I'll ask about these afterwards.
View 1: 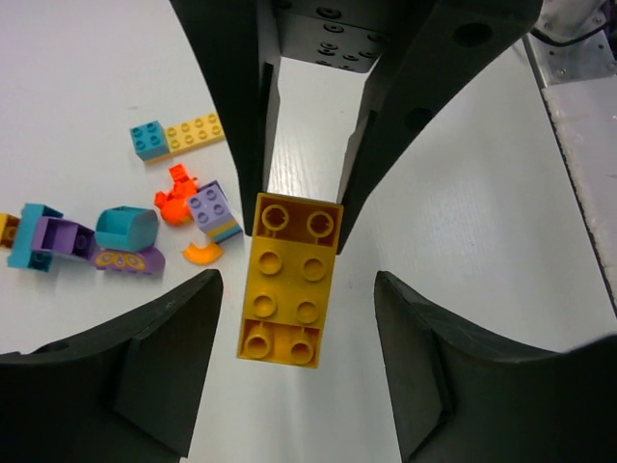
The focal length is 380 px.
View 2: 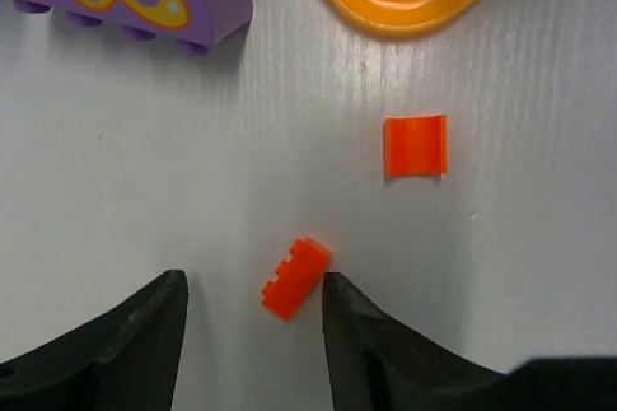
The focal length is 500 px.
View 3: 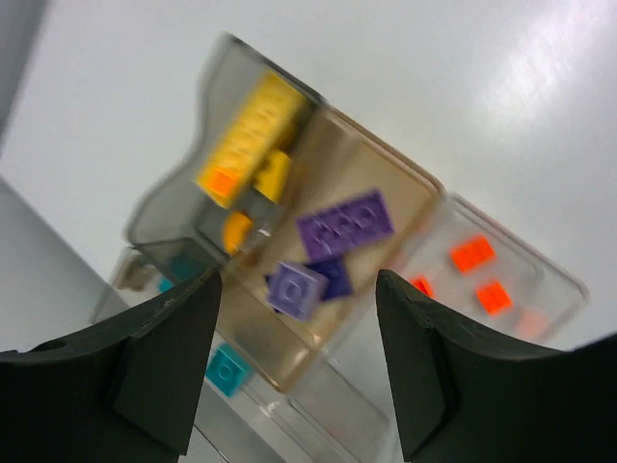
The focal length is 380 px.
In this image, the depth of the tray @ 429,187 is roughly 0.25 m.
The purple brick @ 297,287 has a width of 0.04 m.
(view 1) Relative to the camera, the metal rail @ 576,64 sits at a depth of 0.45 m.
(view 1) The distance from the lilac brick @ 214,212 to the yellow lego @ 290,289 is 0.22 m.
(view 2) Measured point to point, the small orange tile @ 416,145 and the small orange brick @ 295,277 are 0.05 m apart.
